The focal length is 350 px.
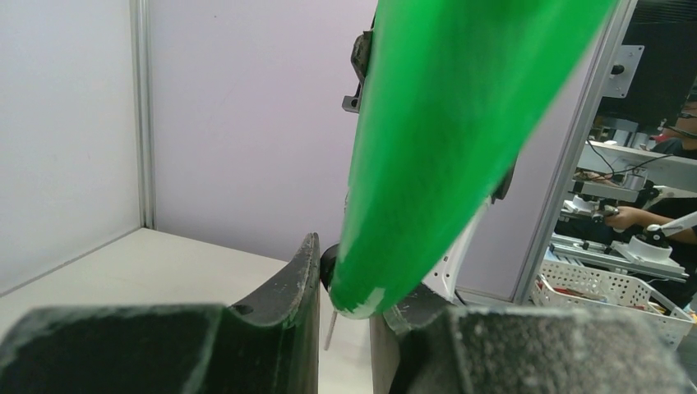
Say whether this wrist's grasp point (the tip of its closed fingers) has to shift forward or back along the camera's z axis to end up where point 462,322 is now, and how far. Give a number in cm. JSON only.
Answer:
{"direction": "back", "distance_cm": 11.6}

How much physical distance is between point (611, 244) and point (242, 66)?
135.4 centimetres

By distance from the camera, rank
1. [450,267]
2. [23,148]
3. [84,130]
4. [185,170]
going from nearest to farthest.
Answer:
[450,267]
[23,148]
[84,130]
[185,170]

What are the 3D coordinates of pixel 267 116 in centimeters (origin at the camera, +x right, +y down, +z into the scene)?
(-20.5, -20.2, 87.4)

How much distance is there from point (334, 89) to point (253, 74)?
0.202m

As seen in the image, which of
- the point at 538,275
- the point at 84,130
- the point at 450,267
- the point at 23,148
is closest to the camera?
the point at 450,267

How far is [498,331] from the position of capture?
0.033m

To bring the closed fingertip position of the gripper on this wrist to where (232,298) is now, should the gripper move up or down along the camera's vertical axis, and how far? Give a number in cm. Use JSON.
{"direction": "down", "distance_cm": 19.2}

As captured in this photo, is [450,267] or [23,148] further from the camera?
[23,148]

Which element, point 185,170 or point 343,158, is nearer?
point 343,158

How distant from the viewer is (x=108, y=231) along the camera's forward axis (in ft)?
2.903

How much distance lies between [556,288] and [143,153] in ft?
3.909

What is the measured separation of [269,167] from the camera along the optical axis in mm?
910

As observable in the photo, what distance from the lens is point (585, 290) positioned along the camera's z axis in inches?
38.20

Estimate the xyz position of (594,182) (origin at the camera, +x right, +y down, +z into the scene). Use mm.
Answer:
(631, -40, 903)

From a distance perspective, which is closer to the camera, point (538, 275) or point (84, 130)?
point (84, 130)

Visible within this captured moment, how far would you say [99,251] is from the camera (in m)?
0.834

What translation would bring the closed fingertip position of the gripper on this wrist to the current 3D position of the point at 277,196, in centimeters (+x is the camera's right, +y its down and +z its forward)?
(-18.9, -2.2, 77.8)

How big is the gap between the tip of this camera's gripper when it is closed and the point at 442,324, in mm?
116

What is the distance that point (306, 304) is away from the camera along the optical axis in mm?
79

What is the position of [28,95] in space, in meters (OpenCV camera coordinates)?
(-0.590, -0.188, 0.642)

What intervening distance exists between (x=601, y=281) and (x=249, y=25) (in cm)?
112.8

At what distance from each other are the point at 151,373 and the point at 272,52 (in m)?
0.888

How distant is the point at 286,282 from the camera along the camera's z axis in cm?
9.2

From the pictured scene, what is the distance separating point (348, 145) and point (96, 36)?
0.591 meters

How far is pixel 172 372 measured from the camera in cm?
3.1

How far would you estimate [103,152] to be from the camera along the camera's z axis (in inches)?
32.44
